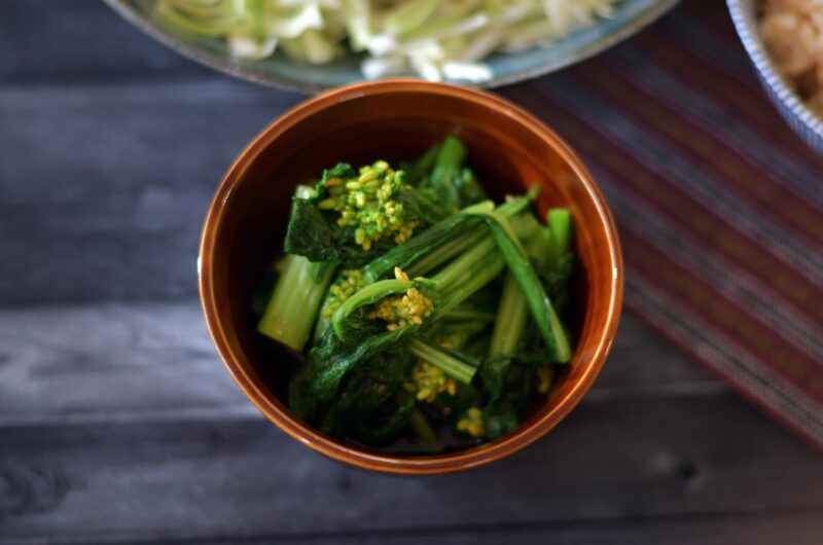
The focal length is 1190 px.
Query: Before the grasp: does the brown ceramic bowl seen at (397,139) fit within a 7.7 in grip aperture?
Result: yes
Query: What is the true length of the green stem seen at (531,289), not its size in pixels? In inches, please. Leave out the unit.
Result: 1.8
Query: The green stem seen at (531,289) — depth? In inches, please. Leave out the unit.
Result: 12.7
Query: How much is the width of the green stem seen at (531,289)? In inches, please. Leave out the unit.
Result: 0.2
